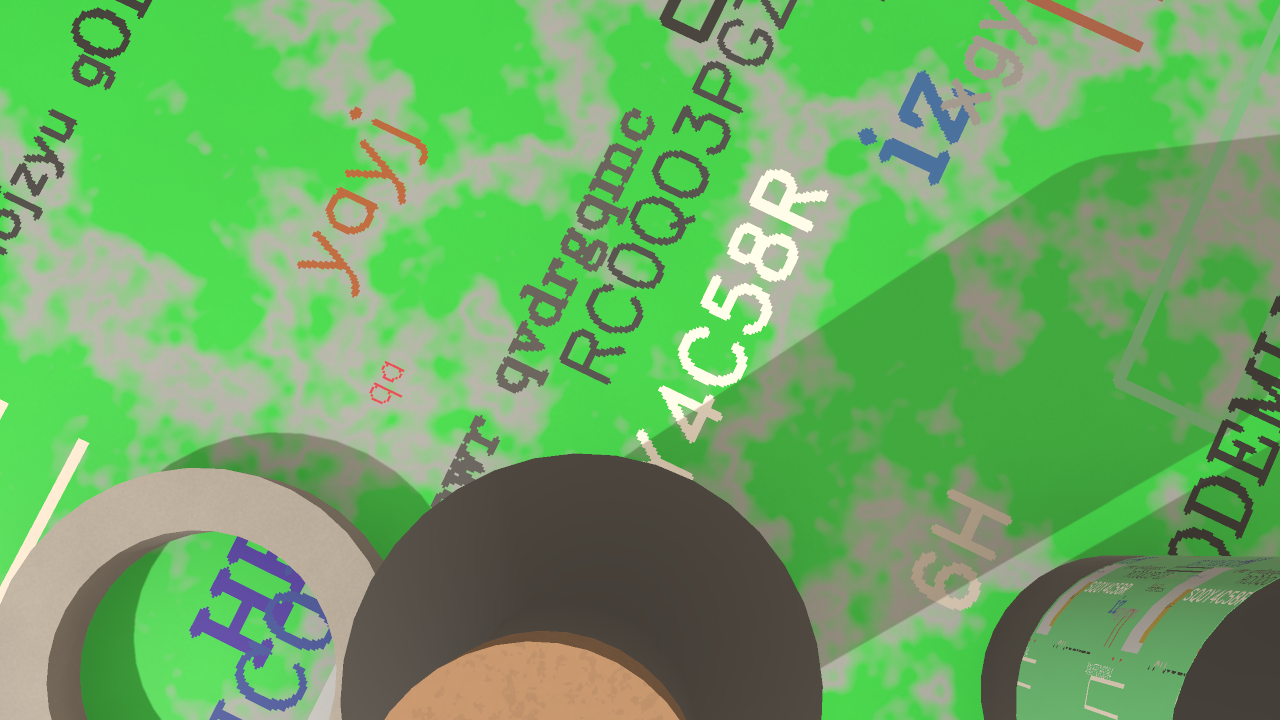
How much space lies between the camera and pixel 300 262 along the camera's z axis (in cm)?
43.6

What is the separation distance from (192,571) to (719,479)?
0.493 ft

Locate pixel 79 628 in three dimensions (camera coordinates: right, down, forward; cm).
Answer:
(-15.4, 7.4, 41.7)

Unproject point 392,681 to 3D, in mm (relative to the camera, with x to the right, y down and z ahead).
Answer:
(-34, 45, 211)

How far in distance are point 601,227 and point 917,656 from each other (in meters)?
0.15

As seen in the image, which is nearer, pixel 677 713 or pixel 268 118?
pixel 677 713

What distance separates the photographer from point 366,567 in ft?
1.32

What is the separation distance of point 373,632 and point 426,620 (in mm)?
22

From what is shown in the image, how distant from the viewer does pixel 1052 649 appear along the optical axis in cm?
36.1

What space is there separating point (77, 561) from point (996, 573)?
250mm

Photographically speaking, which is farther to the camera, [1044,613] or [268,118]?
[268,118]

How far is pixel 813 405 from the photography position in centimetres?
43.2

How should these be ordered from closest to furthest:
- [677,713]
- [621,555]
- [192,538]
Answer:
[677,713] → [621,555] → [192,538]

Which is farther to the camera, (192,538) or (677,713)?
(192,538)

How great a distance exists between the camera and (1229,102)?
0.44 m

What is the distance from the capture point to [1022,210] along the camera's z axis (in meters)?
0.44

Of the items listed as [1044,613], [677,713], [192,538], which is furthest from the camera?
[192,538]

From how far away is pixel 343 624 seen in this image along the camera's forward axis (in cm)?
40.0

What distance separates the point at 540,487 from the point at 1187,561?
0.18 metres

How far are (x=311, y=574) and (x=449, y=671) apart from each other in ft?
0.94

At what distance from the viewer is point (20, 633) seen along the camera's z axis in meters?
0.40

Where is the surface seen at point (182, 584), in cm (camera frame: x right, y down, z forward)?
(-12.8, 6.3, 42.5)

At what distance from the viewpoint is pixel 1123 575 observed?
1.181 feet
